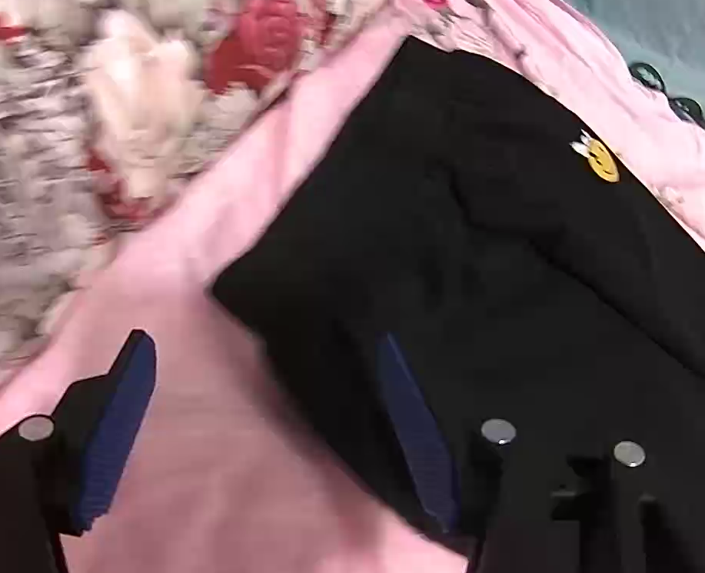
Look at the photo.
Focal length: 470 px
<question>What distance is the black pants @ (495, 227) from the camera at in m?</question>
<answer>0.268 meters</answer>
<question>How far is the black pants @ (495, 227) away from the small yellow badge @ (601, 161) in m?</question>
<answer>0.187 meters</answer>
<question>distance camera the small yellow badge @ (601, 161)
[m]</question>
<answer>0.370 meters</answer>
